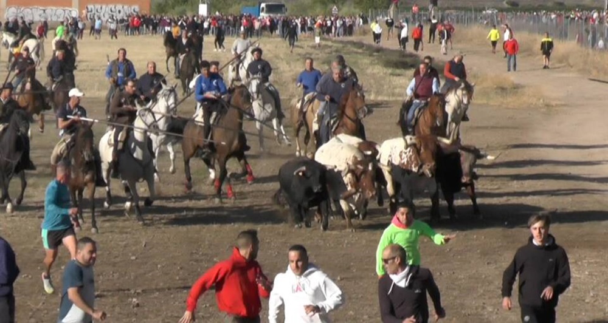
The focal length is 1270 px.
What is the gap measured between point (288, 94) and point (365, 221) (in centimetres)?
2242

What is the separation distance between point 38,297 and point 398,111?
2227cm

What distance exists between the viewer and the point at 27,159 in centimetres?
2067

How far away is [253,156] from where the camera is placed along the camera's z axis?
27031 mm

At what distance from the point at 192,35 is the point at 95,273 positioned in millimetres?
29896

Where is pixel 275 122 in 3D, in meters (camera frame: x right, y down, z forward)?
(-0.60, -0.83, 26.83)

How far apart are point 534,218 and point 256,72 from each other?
16.1 meters

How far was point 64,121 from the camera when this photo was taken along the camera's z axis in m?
18.9

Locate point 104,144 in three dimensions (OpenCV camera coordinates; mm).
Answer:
(-3077, -258, 19594)

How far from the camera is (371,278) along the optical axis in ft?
51.2

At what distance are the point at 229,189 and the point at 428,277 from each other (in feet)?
39.9

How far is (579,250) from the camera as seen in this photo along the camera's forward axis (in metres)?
17.6

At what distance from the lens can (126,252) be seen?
56.6 ft

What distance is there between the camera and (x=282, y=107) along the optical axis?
37.5 meters

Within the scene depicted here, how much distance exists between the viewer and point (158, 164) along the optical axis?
2570 cm

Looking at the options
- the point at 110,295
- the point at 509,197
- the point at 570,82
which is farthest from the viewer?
the point at 570,82

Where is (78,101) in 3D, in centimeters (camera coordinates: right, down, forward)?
(-351, -93, 1972)

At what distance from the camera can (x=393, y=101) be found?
39531 millimetres

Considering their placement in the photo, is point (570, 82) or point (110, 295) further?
point (570, 82)

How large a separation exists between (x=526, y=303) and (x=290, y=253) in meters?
2.42

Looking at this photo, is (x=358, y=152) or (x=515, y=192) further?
(x=515, y=192)

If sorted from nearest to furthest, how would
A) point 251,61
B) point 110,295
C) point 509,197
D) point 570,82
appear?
1. point 110,295
2. point 509,197
3. point 251,61
4. point 570,82

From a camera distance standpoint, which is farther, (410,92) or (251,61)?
(251,61)
